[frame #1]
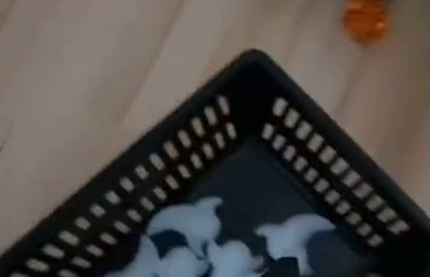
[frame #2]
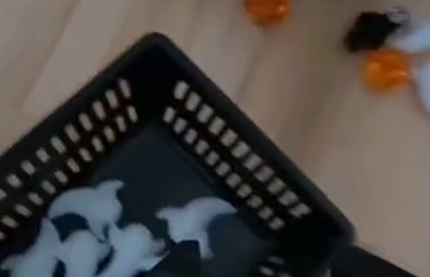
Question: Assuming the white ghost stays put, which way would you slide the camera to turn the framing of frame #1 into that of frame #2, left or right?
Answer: right

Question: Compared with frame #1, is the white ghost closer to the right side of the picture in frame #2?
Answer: no

